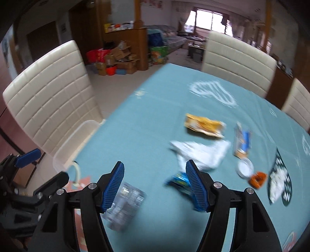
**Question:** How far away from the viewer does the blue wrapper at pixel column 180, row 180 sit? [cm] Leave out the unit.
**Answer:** 14.9

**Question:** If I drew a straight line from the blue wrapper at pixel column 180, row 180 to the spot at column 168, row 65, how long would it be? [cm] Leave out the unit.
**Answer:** 47.9

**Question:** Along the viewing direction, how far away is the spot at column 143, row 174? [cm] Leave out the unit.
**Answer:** 18.7

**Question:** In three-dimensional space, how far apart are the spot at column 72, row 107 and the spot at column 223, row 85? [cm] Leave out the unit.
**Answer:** 65.4

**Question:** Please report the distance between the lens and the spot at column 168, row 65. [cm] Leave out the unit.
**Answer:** 46.5

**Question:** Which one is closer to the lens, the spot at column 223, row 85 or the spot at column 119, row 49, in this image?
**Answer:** spot at column 223, row 85

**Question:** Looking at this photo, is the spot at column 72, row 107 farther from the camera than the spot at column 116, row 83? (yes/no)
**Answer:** no

